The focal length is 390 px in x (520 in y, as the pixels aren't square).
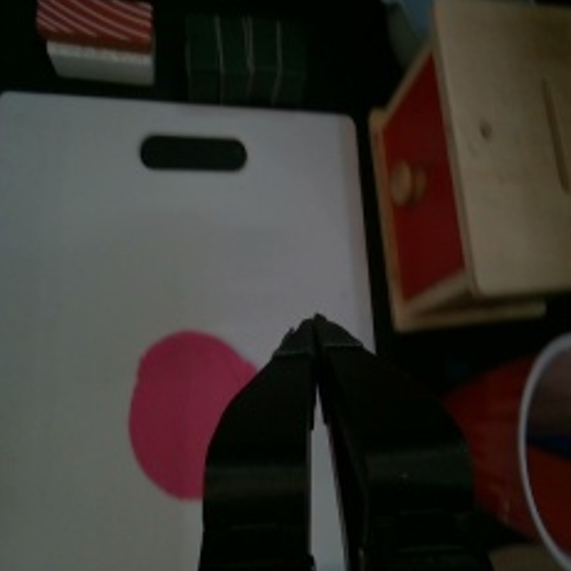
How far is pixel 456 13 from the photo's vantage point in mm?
246

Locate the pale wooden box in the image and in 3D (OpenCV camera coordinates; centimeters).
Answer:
(510, 127), at (14.0, -7.4, 23.8)

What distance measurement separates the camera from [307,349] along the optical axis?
0.376 feet

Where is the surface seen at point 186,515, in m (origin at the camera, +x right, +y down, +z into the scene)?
(-0.068, 0.118, 0.263)

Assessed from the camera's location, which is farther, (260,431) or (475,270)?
(475,270)

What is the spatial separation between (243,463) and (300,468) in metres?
0.011

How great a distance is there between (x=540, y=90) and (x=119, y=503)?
344 mm

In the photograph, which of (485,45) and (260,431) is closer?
(260,431)

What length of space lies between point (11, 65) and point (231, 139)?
169 millimetres

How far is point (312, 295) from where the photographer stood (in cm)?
31.0

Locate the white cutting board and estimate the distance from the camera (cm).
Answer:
(77,250), 28.2 cm

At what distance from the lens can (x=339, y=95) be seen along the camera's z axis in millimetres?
349

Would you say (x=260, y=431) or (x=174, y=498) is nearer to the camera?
(x=260, y=431)

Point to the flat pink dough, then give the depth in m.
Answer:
[191,399], 0.277 m

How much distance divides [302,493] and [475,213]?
0.643 ft

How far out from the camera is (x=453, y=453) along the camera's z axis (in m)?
0.070

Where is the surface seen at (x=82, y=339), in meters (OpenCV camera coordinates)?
(-0.142, 0.029, 0.272)

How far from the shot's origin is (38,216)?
281mm

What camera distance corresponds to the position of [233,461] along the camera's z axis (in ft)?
0.235

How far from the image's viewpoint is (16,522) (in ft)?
0.800
